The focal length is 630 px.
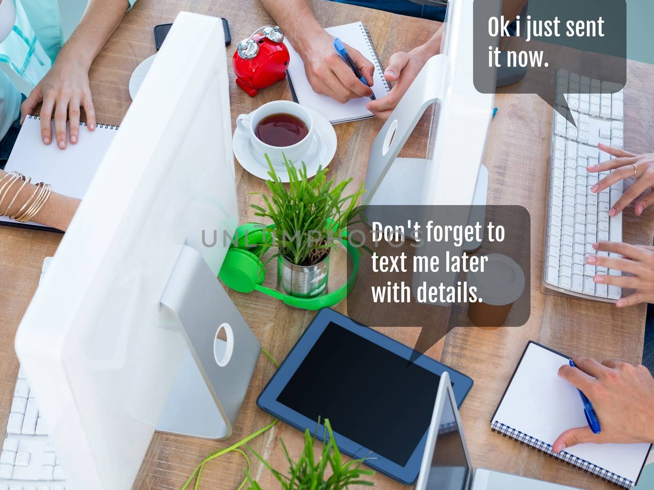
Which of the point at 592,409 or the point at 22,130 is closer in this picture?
the point at 592,409

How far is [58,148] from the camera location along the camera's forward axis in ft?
3.56

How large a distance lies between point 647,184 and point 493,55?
18.7 inches

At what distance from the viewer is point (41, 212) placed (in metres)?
0.96

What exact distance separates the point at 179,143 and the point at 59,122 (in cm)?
61

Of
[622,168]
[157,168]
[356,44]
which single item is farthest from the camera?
[356,44]

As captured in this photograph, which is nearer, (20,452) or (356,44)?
(20,452)

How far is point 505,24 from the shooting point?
1274 mm

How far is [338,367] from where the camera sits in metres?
0.87

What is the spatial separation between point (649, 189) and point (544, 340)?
36 cm

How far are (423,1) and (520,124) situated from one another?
21.8 inches

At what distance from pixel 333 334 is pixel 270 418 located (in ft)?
0.48

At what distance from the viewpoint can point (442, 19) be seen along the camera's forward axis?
1.59 metres

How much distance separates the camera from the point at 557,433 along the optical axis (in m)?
0.85

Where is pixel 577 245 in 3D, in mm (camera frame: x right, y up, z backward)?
(400, -1, -1013)

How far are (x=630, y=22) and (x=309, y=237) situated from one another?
7.36ft

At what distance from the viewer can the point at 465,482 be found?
79cm

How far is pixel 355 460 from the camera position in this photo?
0.61m

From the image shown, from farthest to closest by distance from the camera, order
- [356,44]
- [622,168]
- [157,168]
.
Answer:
[356,44] > [622,168] > [157,168]

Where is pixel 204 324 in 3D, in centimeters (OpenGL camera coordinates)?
(-14, -9, -70)

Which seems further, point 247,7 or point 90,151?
point 247,7

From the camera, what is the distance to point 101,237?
1.60 feet

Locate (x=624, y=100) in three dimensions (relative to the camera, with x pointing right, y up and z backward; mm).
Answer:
(571, 277, -1211)
